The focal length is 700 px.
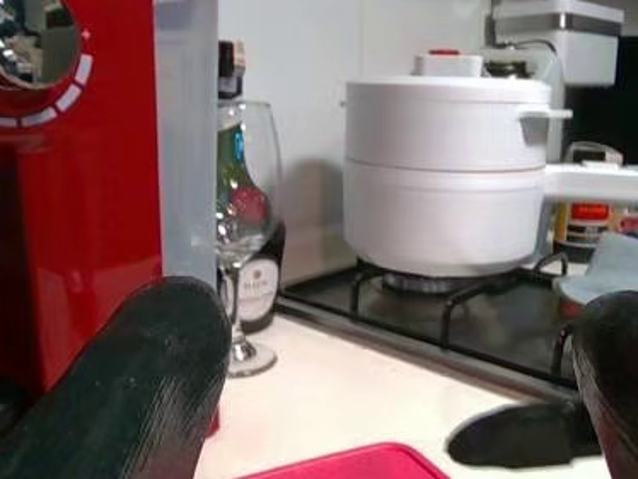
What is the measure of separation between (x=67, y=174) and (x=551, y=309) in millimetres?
443

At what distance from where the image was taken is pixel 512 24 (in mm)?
992

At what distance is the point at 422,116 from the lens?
580mm

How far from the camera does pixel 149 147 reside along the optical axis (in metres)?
0.36

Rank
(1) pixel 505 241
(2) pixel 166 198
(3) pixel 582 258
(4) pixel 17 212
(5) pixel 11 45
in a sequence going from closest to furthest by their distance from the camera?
(5) pixel 11 45
(4) pixel 17 212
(2) pixel 166 198
(1) pixel 505 241
(3) pixel 582 258

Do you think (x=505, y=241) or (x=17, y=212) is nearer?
(x=17, y=212)

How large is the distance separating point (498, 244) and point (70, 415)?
1.879ft

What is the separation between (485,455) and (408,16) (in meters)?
0.72

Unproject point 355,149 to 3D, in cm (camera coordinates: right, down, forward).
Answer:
(3.4, -8.4, 63.4)

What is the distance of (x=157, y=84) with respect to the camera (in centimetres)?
35.9

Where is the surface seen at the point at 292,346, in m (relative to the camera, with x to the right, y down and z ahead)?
(-0.022, 0.090, 0.577)

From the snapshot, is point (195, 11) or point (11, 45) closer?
point (11, 45)

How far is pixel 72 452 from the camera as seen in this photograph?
61 millimetres

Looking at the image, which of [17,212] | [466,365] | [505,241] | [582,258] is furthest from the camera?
[582,258]

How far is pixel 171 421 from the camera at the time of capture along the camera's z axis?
7.5cm

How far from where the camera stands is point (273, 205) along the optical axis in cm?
58.4

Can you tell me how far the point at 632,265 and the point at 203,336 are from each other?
596 millimetres

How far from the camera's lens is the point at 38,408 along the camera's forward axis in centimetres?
6.8

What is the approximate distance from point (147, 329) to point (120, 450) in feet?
0.07

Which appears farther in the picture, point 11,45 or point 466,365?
point 466,365

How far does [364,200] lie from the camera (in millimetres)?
631

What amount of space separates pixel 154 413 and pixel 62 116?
28.4 cm

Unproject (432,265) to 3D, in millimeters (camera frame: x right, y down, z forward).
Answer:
(101, 23, 607)
